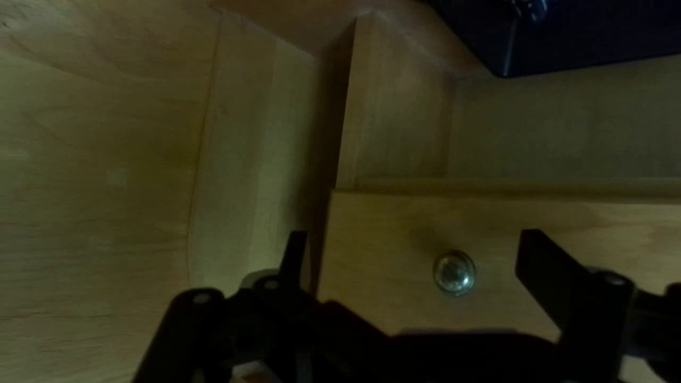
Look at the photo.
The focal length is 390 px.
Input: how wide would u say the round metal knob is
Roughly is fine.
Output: Roughly 2 cm.
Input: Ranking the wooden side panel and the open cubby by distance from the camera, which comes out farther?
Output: The open cubby.
